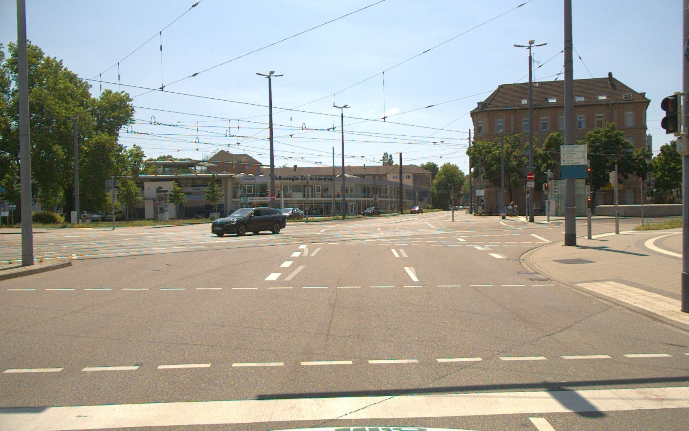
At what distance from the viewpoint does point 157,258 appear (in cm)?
1769

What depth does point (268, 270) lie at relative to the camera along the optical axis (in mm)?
14929

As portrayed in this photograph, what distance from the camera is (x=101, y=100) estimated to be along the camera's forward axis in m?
78.6

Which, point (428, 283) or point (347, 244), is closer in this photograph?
point (428, 283)

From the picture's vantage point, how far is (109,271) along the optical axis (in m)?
14.5

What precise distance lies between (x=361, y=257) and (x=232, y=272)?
4918mm

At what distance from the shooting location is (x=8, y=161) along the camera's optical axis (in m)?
62.6

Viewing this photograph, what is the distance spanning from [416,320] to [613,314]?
308 cm

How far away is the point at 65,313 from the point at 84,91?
256ft

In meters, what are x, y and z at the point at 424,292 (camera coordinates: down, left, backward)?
(1.46, -1.41, -11.02)

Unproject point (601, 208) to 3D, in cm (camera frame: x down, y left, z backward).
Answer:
(-46, -3041, -7008)

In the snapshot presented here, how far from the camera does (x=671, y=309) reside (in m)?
8.96

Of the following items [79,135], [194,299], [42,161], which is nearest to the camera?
[194,299]

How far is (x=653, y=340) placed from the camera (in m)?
7.00

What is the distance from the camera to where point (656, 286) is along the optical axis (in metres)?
11.4

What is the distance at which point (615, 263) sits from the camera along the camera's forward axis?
15.6m

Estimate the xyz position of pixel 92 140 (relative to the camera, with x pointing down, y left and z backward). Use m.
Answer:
(-8.06, 30.39, -68.41)

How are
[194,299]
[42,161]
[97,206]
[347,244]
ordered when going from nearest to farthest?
[194,299] < [347,244] < [42,161] < [97,206]

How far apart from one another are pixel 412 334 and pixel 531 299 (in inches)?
151

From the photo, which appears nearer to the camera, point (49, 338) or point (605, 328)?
point (49, 338)

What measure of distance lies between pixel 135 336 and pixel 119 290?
4.41 meters

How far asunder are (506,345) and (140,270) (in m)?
10.7
